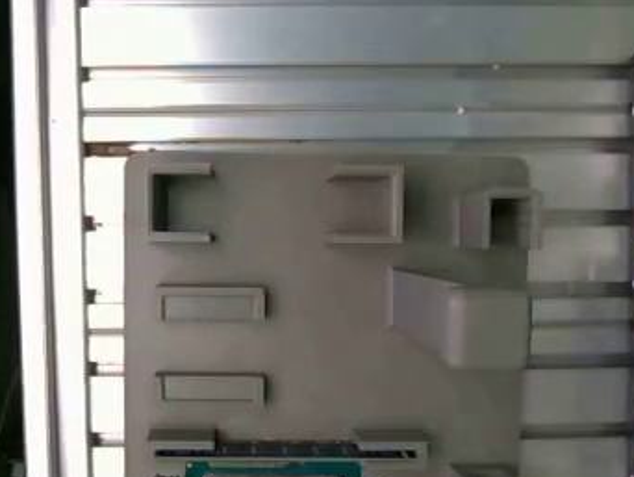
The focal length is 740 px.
The direct distance between the grey parts holder at (282, 303) and the surface at (264, 101) works out to 11 cm.
Along the camera's viewing axis, the grey parts holder at (282, 303) is 39 cm out.
The surface at (379, 322) is at a depth of 40 cm.
The depth of the surface at (253, 91) is 40 cm.
